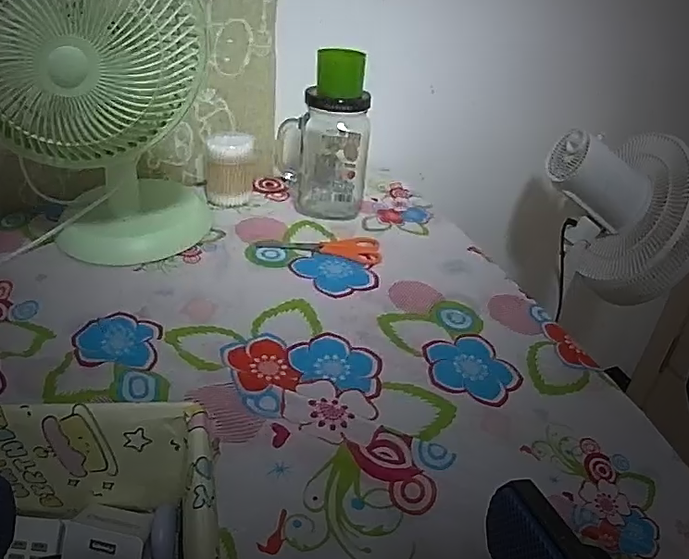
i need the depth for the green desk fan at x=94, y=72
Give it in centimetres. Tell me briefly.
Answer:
The green desk fan at x=94, y=72 sits about 38.6 cm away.
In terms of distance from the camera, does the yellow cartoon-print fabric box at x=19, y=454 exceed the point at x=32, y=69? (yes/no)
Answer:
no
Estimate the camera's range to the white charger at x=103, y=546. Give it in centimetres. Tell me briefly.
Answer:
The white charger at x=103, y=546 sits about 22.7 cm away.
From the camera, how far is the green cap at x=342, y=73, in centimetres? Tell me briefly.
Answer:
About 56.6 cm.
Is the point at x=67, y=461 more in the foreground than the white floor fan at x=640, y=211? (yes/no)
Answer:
yes
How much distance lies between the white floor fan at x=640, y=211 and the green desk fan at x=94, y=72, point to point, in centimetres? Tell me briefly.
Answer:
75.6 cm
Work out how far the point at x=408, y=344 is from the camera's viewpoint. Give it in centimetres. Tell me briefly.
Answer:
Roughly 47.0 cm from the viewpoint.
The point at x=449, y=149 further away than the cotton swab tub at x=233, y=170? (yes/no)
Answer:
yes
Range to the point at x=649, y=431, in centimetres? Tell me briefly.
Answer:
Approximately 40.8 cm.
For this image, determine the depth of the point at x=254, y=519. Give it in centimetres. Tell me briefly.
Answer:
Somewhere near 31.2 cm.
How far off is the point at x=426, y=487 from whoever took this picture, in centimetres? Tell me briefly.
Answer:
I'd estimate 34.7 cm.
